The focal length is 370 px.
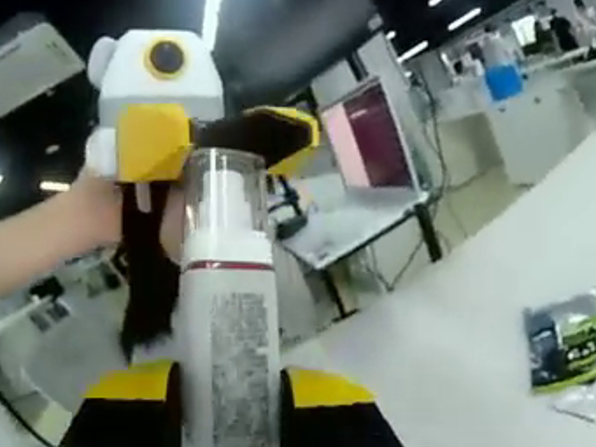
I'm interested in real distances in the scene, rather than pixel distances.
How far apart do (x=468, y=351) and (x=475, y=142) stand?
3.439m

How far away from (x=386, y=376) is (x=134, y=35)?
0.467 m

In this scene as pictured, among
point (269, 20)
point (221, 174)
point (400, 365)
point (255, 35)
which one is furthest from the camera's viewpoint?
point (255, 35)

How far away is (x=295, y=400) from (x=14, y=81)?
3.119 metres

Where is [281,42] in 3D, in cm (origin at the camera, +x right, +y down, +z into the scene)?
(-2.7, -40.6, 77.1)

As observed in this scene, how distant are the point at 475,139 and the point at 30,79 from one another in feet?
13.135

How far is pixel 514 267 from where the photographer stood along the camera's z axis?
541 mm

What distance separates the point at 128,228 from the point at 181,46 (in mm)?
123

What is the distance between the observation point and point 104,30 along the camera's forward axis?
2.411m

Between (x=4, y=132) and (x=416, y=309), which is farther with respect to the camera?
(x=4, y=132)

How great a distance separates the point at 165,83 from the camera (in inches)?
7.87

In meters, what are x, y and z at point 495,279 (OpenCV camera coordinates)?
(0.322, 0.092, 0.539)

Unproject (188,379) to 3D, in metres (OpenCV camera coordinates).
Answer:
(-0.029, 0.044, 0.094)

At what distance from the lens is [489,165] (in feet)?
10.898

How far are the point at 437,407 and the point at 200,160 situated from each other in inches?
14.96

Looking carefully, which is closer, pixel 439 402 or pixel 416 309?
pixel 439 402

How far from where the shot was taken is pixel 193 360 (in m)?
0.095

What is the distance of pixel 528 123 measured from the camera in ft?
7.590

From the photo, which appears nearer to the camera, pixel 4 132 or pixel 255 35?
pixel 255 35

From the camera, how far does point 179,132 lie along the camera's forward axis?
0.313 feet

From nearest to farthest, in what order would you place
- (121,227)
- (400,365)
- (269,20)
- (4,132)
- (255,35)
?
(121,227) < (400,365) < (269,20) < (255,35) < (4,132)

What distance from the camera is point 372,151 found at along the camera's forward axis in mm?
782

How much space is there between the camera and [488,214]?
2.632 metres
